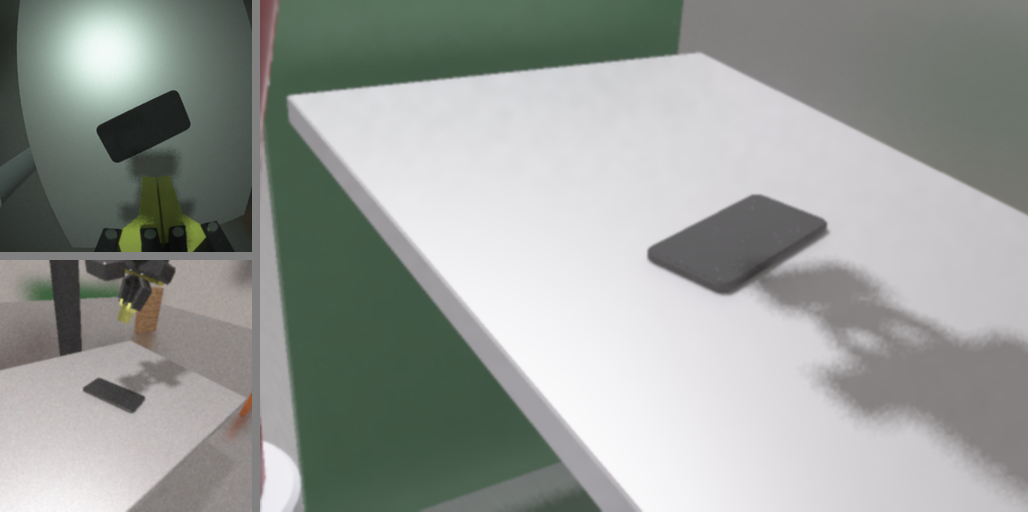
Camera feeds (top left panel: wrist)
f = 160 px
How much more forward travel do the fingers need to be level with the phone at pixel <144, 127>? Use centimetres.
18.3
